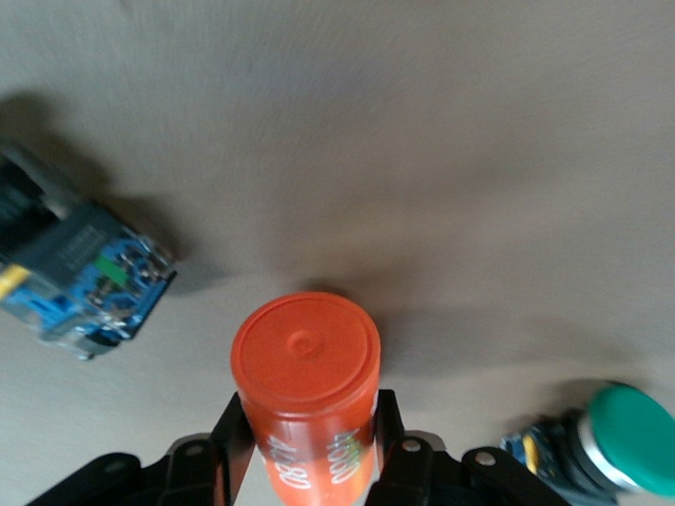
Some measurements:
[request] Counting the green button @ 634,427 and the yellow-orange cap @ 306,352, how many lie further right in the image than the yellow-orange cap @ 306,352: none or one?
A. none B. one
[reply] B
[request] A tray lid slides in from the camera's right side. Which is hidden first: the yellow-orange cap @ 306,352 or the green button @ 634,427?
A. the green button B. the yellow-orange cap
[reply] A
